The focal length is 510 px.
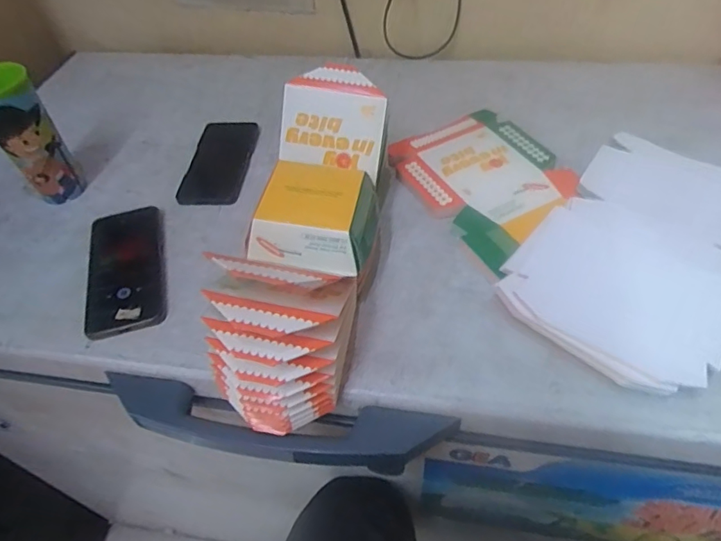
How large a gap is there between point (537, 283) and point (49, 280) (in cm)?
54.5

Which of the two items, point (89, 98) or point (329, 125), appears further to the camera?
point (89, 98)

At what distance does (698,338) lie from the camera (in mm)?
443

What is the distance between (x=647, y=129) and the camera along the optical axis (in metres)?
0.672

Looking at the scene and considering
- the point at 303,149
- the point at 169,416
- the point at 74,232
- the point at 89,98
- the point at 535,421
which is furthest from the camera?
the point at 89,98

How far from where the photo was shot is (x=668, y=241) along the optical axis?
50.9cm

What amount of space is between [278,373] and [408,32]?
0.675 m

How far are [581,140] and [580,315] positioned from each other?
301mm

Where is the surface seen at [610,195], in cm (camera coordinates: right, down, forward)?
(27.2, -8.2, 55.4)

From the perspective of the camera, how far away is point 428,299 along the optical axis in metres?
0.519

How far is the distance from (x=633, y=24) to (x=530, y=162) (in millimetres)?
341

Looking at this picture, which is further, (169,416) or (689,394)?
(169,416)

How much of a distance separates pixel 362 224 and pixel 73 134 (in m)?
0.503

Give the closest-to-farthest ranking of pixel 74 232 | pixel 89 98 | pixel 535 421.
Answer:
pixel 535 421 < pixel 74 232 < pixel 89 98

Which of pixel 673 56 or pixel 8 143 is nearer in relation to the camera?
pixel 8 143

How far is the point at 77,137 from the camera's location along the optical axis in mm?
734

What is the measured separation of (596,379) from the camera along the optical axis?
45.1 cm

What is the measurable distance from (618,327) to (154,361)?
43.8cm

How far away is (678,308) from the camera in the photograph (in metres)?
0.461

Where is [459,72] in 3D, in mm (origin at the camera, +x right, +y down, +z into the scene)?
(156, -312, 799)

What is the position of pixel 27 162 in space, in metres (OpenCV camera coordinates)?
(-0.379, -0.123, 0.578)

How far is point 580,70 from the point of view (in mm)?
791

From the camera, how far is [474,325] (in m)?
0.497
